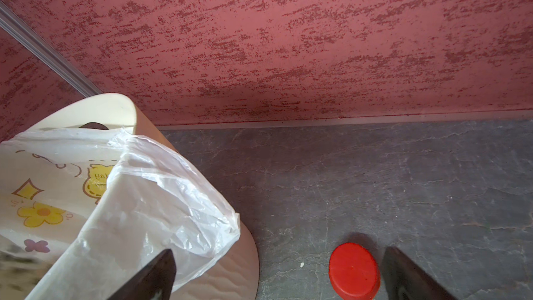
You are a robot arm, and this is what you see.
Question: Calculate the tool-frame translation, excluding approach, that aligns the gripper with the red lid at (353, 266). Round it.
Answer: right by 11 centimeters and down by 19 centimeters

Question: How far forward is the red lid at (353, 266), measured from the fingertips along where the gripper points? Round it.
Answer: 13 centimeters

